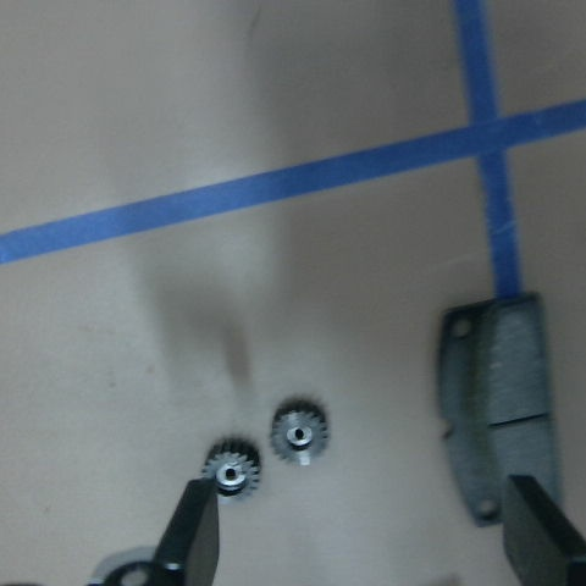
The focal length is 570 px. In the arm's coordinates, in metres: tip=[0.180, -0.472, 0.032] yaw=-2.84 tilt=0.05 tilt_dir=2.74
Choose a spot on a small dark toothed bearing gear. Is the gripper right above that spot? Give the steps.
Small dark toothed bearing gear: pixel (299, 434)
Where the gripper would land: (344, 432)
Gap right in the image ≈ -0.017 m
Gap up in the image ≈ 0.000 m
Image right, in the arm's axes = (cos(yaw), sin(yaw)) = (cos(-2.84), sin(-2.84)) = (-0.955, -0.297)
Image up, in the arm's axes = (-sin(yaw), cos(yaw)) = (0.297, -0.955)
Move = gap right × image right + gap up × image up = -0.017 × (-0.955, -0.297) + 0.000 × (0.297, -0.955) = (0.016, 0.005) m
Goal = tip + move = (0.180, -0.472) + (0.016, 0.005) = (0.196, -0.467) m
Distance to move = √(0.016² + 0.005²) = 0.017 m
Lined up (within 0.02 m)? 0.017 < 0.02, so yes
